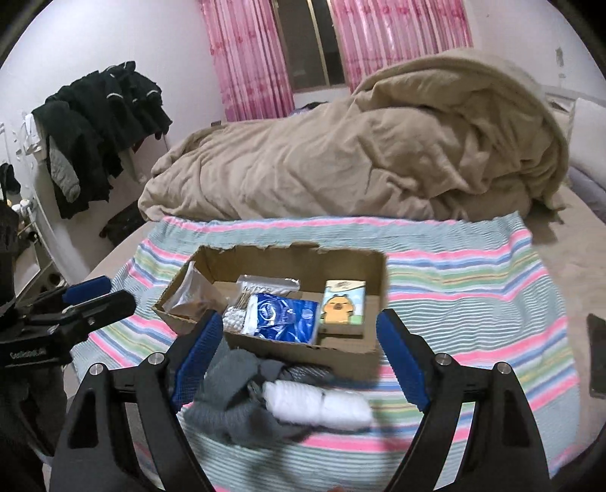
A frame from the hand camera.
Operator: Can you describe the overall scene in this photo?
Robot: Black robot arms with blue pads reach over a bed in a bedroom. A striped cloth is spread on the bed, holding an open cardboard box of small packages with dark and white rolled fabric items in front of it. Behind are a bunched-up beige blanket, pink curtains and dark clothes hanging by the wall.
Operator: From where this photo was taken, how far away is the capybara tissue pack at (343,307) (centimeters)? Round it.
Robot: 24 cm.
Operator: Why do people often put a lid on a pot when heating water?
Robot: A lid keeps the heat in, so the water boils faster.
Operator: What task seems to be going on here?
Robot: Sorting or packing small items on a bed
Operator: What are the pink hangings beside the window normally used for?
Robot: They are curtains, used to block light and give privacy.
